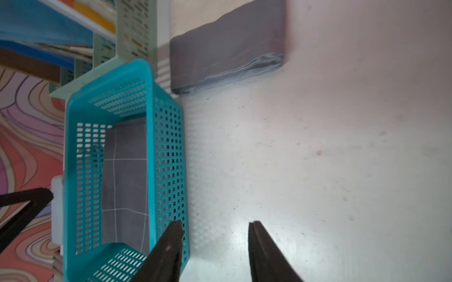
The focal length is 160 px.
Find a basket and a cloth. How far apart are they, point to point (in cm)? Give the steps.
Basket: at (124, 95), depth ≈ 30.7 cm
Cloth: at (233, 49), depth ≈ 25.6 cm
Gap in the image plane ≈ 21.3 cm
Depth gap = 30.7 - 25.6 = 5.1 cm
Straight-line distance = √(gap in the image plane² + depth gap²) = √(21.3² + 5.1²) = 21.9 cm
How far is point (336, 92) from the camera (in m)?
0.20
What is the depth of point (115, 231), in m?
0.35
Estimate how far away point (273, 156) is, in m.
0.23
